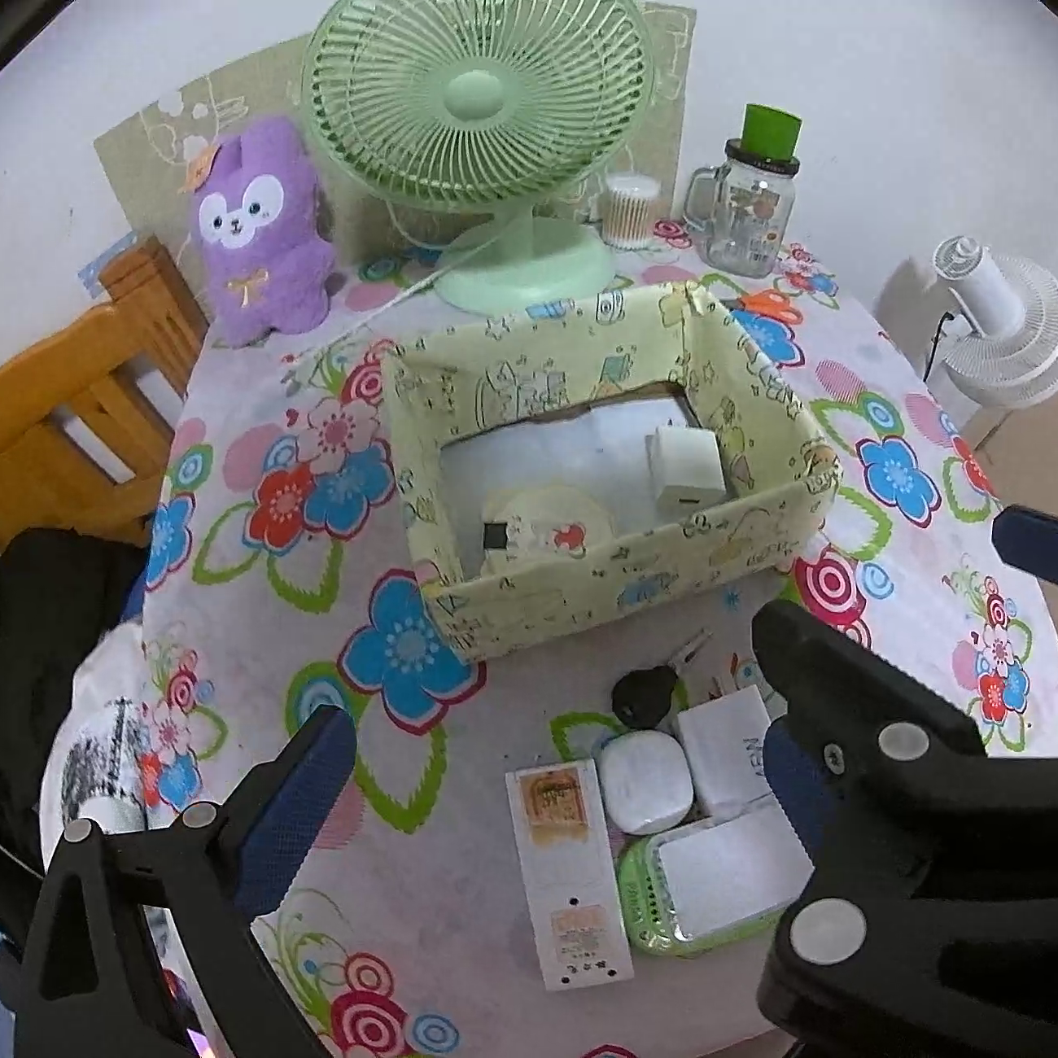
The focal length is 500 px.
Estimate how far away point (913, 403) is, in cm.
36.3
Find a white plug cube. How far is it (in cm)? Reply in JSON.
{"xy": [686, 473], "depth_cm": 28.5}
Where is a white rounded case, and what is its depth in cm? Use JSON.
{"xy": [645, 782], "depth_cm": 22.7}
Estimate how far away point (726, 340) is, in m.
0.257
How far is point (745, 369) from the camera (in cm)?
24.9
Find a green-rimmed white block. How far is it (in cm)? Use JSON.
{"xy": [714, 888], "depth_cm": 18.7}
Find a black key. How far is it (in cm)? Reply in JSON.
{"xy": [643, 692], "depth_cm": 26.1}
